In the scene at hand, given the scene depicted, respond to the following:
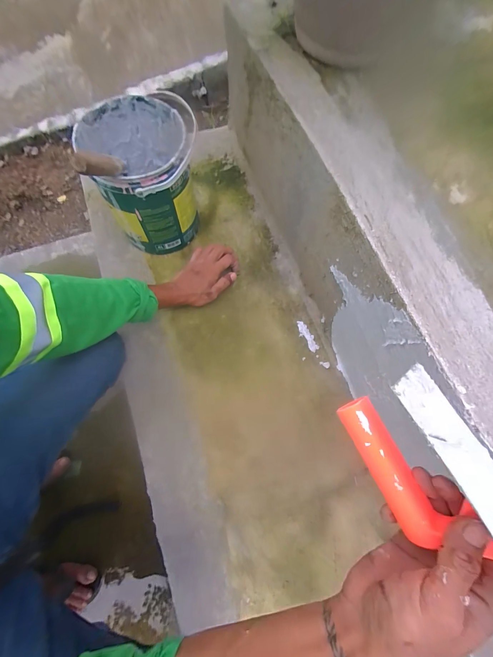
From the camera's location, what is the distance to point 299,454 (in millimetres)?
485

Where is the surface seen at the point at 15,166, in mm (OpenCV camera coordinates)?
(-1150, -807, 1386)

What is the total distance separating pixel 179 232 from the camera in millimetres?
553

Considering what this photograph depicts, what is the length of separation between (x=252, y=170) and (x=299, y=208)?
0.205m

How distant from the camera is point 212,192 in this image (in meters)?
0.650

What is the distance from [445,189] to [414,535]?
0.401 metres

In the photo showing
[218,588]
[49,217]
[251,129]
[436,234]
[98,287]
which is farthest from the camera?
[49,217]

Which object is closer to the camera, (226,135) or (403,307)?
(403,307)

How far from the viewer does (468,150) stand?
388mm

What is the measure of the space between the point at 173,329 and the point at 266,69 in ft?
1.522

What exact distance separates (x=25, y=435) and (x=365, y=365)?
0.520 m

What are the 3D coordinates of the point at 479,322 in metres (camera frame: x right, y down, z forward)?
(0.258, -0.006, 0.308)

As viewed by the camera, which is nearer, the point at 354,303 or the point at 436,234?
the point at 436,234

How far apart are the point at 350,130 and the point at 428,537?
1.591 feet

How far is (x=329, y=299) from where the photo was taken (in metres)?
0.489

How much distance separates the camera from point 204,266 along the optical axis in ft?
1.800

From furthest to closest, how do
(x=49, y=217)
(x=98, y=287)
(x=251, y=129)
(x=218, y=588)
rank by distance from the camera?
(x=49, y=217) > (x=251, y=129) > (x=218, y=588) > (x=98, y=287)

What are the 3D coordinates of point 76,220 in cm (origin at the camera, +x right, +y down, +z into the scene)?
(-78.8, -50.1, 129.1)

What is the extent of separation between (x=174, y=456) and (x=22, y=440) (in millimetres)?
220

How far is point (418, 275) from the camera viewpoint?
324 millimetres

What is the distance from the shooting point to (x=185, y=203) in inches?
19.88

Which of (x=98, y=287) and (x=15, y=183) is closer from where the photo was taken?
(x=98, y=287)

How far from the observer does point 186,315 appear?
55.9 cm
